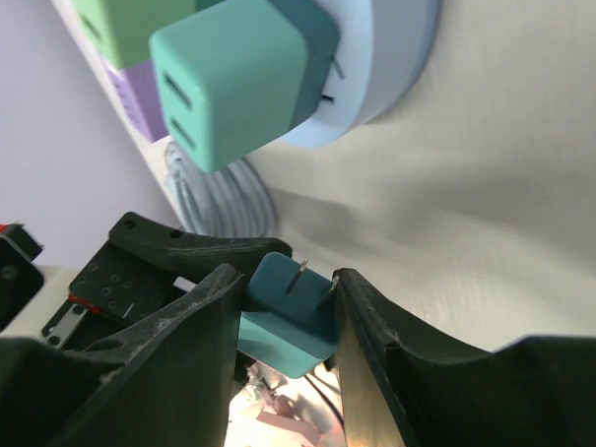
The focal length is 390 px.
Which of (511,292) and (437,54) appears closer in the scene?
(437,54)

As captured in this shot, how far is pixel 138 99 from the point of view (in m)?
0.299

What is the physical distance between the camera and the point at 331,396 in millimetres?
523

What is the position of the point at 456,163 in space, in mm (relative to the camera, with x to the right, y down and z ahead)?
(56, -21, 137)

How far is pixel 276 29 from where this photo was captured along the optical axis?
3.83 inches

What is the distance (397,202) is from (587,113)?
0.085 metres

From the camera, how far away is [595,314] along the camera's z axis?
0.422ft

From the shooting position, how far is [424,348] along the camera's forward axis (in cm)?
6.8

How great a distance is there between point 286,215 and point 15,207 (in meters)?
0.474

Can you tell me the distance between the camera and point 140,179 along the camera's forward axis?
63.1cm

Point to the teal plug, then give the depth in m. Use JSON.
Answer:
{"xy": [281, 332], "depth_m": 0.140}

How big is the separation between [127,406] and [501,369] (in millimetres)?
46

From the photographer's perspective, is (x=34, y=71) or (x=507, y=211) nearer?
(x=507, y=211)

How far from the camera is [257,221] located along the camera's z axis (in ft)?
0.961

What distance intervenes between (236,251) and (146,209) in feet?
1.653

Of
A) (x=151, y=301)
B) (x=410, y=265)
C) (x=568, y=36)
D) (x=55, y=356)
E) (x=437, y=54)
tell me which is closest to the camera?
(x=55, y=356)

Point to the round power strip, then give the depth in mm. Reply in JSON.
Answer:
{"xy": [401, 58], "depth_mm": 110}

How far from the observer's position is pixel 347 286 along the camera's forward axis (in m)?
0.113

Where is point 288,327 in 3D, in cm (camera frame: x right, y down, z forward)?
(-0.3, 3.7, 13.8)
